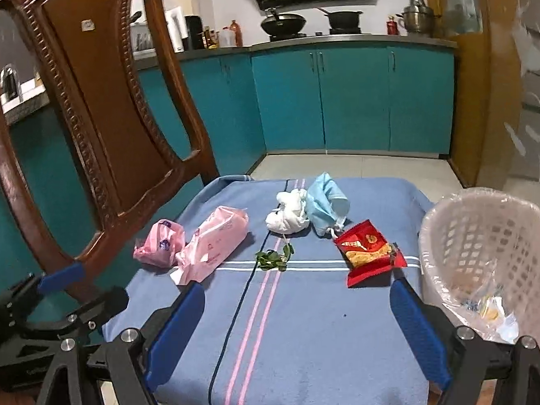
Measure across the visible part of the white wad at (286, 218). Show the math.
Physical size ≈ 6.7 cm
Opposite edges: (284, 191), (288, 234)
Size in the image = √((288 - 284)² + (234 - 191)²) = 43 px
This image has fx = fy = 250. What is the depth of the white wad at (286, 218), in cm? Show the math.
Depth = focal length × physical size / size in the image = 250 × 6.7 / 43 = 39.0 cm
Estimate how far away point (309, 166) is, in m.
1.56
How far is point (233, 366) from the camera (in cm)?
21.2
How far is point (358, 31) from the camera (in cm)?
131.2
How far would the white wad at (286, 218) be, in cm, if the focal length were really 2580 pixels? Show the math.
Depth = focal length × physical size / size in the image = 2580 × 6.7 / 43 = 402.0 cm
